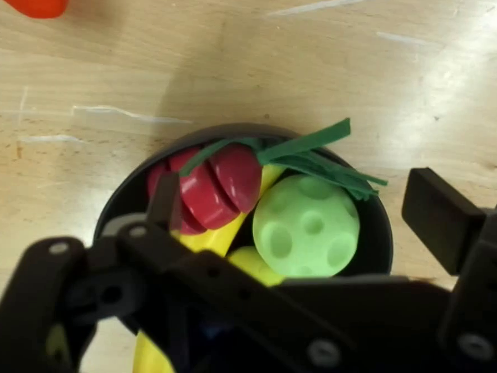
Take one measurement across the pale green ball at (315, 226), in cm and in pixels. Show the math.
True size ≈ 5.9 cm
Opposite edges: (253, 226), (360, 226)
Apparent size = 360 − 253 = 107 px
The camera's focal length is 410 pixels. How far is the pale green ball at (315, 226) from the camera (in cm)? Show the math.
Depth = focal length × true size / apparent size = 410 × 5.9 / 107 = 22.6 cm
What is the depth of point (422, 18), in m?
0.234
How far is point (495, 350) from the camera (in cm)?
6.7
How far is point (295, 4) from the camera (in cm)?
23.1
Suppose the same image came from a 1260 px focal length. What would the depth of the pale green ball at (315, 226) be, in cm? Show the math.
Depth = focal length × true size / apparent size = 1260 × 5.9 / 107 = 69.5 cm
